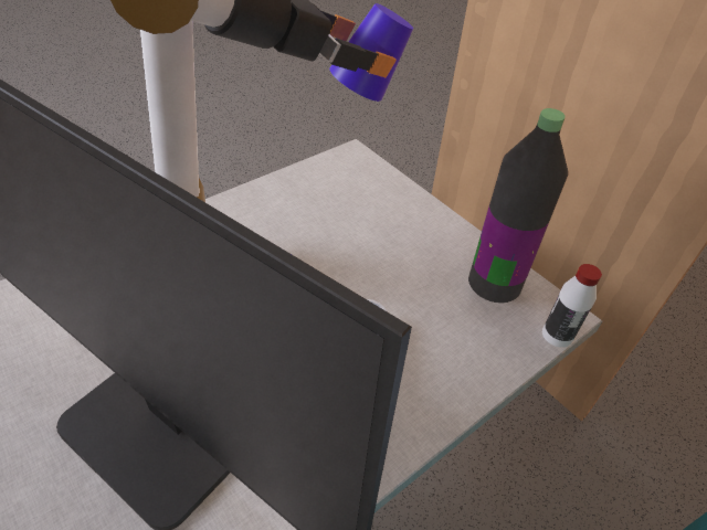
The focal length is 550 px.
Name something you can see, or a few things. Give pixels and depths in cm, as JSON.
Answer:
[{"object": "cup", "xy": [378, 39], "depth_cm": 69.8}, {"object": "bottle", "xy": [572, 306], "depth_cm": 75.9}, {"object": "monitor", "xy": [194, 336], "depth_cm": 41.3}]

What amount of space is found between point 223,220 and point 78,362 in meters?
0.584

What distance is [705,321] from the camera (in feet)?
5.610

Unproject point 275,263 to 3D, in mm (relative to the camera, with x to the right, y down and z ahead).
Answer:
(-40, -1, 278)

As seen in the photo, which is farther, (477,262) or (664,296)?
(664,296)

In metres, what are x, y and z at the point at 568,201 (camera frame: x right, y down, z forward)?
(0.463, -0.137, 1.184)

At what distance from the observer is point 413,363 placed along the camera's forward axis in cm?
78.7

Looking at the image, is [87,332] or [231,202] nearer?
[87,332]

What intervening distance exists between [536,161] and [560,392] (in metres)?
0.950

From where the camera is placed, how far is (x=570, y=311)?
0.767 metres

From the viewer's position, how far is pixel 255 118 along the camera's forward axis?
7.897ft

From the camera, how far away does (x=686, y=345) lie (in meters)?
1.642

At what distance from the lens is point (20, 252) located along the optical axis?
0.612 metres

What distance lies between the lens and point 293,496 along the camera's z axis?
48.9 cm

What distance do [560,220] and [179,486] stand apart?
952 mm

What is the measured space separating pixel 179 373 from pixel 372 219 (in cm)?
57.5

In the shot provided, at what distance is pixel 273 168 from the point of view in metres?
2.159

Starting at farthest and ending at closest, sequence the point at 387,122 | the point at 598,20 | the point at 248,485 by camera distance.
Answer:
the point at 387,122, the point at 598,20, the point at 248,485
